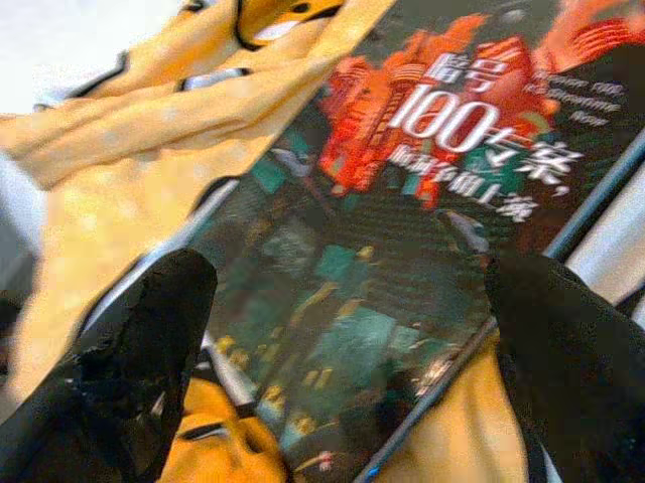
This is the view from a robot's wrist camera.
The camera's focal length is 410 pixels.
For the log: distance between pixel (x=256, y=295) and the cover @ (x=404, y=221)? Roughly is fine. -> 0.08 m
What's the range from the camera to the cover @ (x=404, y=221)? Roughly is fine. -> 0.16 m
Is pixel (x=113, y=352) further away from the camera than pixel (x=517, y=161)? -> no
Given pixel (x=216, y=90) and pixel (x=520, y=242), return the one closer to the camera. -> pixel (x=520, y=242)
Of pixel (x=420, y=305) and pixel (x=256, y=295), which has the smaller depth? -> pixel (x=420, y=305)
